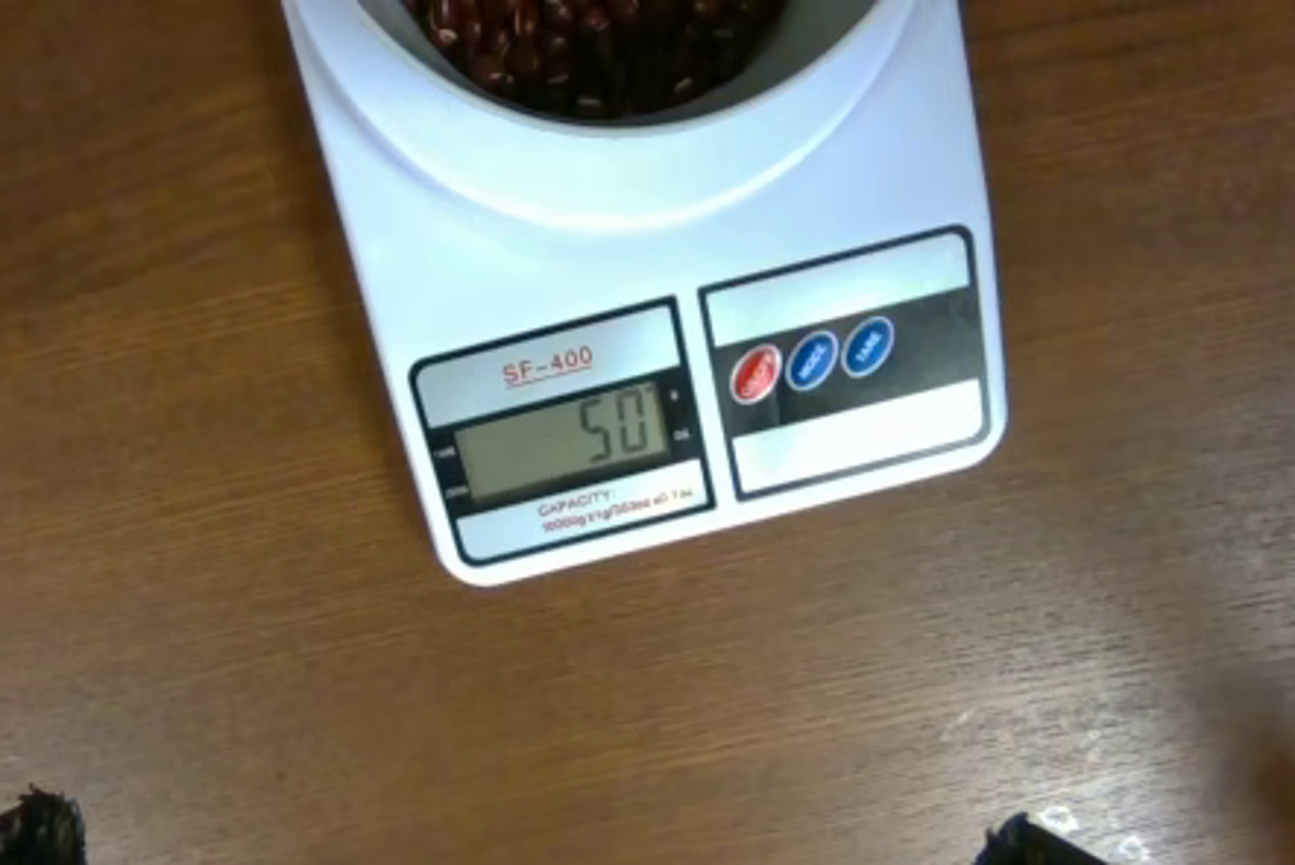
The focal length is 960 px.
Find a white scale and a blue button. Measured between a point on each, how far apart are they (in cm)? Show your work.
White scale: at (684, 306), depth ~ 23.4 cm
Blue button: at (874, 338), depth ~ 23.8 cm
Gap in the image plane ~ 4.9 cm
Depth gap = 23.8 - 23.4 = 0.4 cm
Distance = sqrt(gap in the image plane**2 + depth gap**2) = sqrt(4.9**2 + 0.4**2) = 4.9 cm
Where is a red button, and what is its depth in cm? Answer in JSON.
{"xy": [757, 370], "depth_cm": 23.9}
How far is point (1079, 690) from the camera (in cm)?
27.8
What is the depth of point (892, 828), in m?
0.285
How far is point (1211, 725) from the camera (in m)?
0.281
